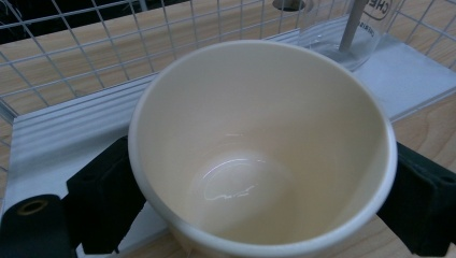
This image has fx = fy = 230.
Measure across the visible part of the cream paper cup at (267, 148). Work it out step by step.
Real span ≈ 7.9 cm
Edges: (128, 148), (395, 148)
Span in pixels = 395 - 128 = 267 px
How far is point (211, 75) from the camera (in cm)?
10.0
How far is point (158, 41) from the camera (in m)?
0.297
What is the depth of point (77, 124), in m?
0.199
